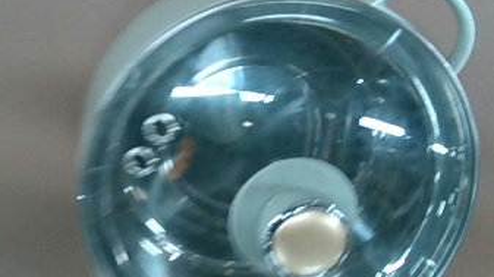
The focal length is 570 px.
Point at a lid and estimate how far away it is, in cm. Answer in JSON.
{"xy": [295, 164], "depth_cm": 29.0}
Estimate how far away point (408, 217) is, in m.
0.323
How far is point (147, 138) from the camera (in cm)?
29.9
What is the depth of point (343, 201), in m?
0.280
